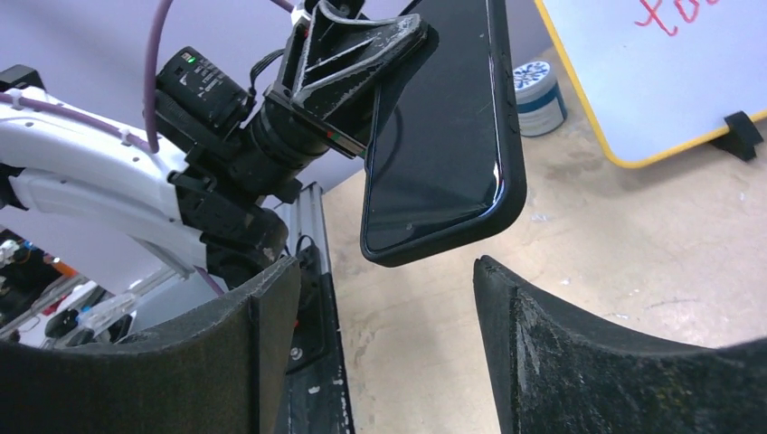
left/right shift for the phone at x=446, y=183 (centimetres) = right: 2
forward end effector travel left to the phone (centimetres) = 2
